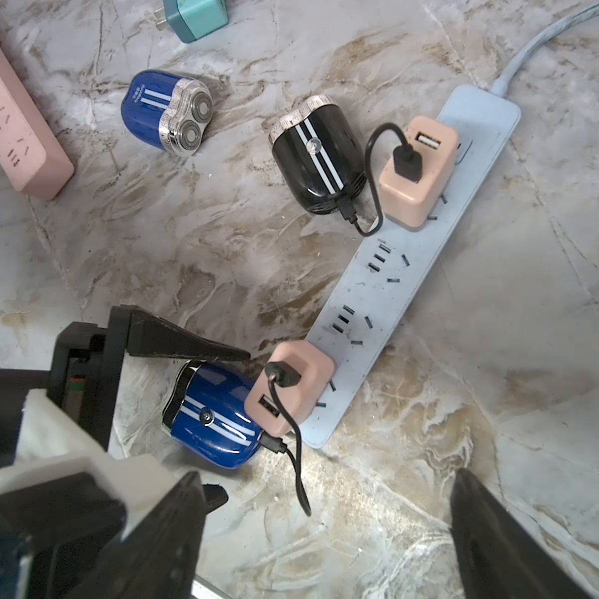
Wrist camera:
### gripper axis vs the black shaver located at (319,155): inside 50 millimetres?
Nope

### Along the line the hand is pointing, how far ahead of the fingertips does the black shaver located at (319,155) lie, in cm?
17.3

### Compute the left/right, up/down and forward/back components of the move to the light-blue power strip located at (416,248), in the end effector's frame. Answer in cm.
right: 5.2; up: 2.2; forward: 13.1

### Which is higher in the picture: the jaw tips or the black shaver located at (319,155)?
The black shaver located at (319,155)

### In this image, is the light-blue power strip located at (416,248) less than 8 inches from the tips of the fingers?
Yep

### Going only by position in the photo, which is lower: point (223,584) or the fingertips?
Point (223,584)

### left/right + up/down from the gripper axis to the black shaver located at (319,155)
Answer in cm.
left: 0.8; up: 6.7

